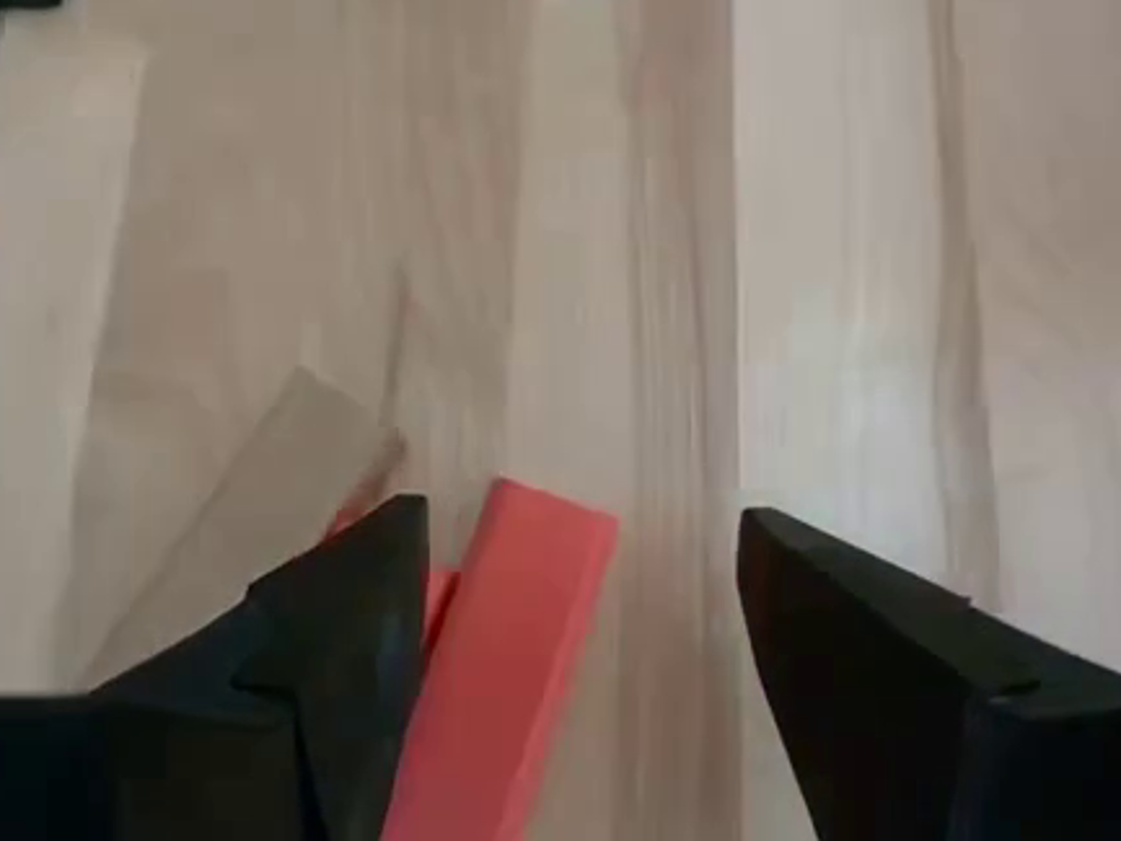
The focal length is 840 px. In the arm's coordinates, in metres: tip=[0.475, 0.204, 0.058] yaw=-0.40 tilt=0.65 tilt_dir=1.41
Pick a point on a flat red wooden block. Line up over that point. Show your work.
Flat red wooden block: pixel (500, 661)
Spot straight below the gripper: (610, 550)
Error right in the image ≈ -0.020 m
Error up in the image ≈ -0.019 m
Image right, in the arm's axes = (cos(yaw), sin(yaw)) = (cos(-0.40), sin(-0.40)) = (0.921, -0.389)
Image up, in the arm's axes = (-sin(yaw), cos(yaw)) = (0.389, 0.921)
Move = error right × image right + error up × image up = -0.020 × (0.921, -0.389) + (-0.019) × (0.389, 0.921) = (-0.026, -0.010) m
Goal = tip + move = (0.475, 0.204) + (-0.026, -0.010) = (0.449, 0.194) m
Distance to move = √((-0.026)² + (-0.010)²) = 0.028 m
Lined up before the move (within 0.02 m)? 0.028 ≥ 0.02, so no
